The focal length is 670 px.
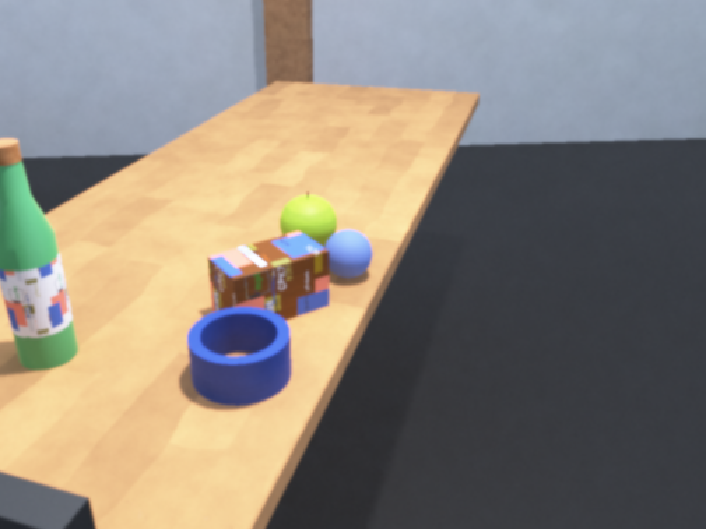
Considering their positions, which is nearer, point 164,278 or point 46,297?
point 46,297

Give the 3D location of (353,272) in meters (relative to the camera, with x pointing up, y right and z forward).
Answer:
(-0.010, -0.001, 0.825)

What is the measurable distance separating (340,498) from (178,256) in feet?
2.486

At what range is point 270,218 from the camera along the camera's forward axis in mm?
1013

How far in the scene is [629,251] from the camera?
2.490 meters

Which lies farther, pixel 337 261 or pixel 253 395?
pixel 337 261

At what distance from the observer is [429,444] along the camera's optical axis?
157.7 centimetres

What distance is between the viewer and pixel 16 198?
0.595 m

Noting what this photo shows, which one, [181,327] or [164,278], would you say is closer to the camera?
[181,327]

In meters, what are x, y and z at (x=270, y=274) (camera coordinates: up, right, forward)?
(-0.011, -0.089, 0.719)

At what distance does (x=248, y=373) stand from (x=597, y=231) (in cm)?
229.0

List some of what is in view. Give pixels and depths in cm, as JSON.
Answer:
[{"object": "ball", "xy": [348, 253], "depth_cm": 81.3}, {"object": "bottle", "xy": [28, 264], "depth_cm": 61.2}, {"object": "box", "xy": [271, 277], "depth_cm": 72.2}]

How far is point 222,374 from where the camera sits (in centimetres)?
60.9

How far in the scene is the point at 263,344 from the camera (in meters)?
0.692

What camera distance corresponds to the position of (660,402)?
173.8 cm

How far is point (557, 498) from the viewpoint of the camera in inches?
56.89

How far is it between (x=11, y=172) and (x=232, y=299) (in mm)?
250

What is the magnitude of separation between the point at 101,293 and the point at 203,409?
0.885 feet
